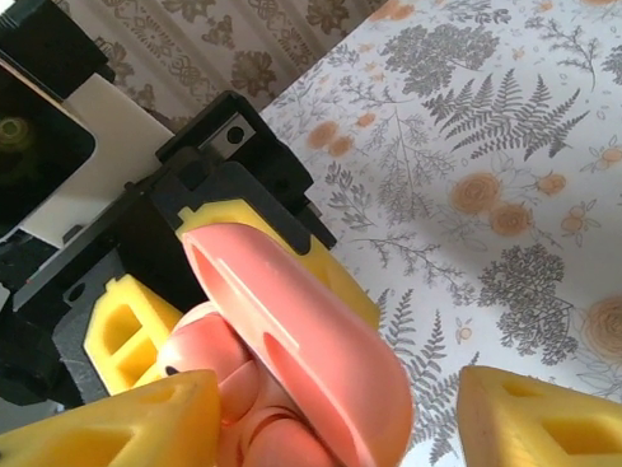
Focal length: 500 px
<question>Told to pick the object farther left in the photo, which should the robot choose: the earbuds located at (209,362) or the lid located at (304,330)?</question>
<answer>the earbuds</answer>
<question>After rotating the frame by 180°, which direction from the lid located at (304,330), left or right, would you look to find the earbuds located at (209,362)?</question>
<answer>right</answer>
